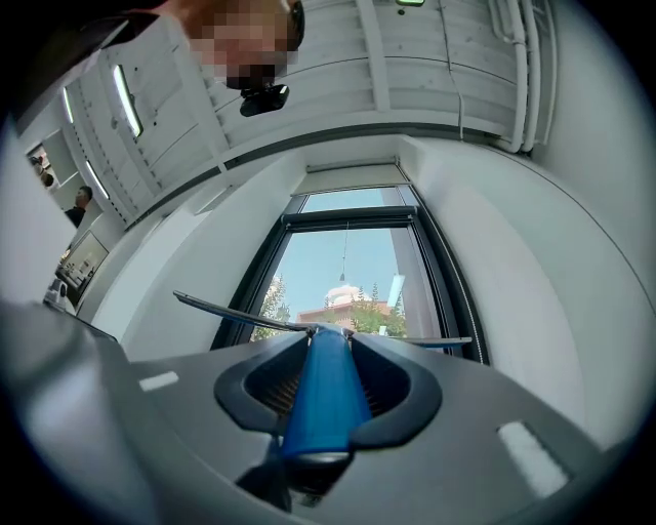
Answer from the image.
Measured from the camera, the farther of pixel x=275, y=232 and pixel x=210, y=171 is pixel x=210, y=171.
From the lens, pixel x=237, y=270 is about 536 mm away.
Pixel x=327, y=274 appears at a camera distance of 689 mm.
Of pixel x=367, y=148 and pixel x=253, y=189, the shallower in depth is pixel x=253, y=189.
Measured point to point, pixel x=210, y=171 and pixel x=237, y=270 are 1858 mm apart.
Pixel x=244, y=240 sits 578 mm from the camera.
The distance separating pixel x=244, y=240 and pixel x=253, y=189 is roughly 242 mm.
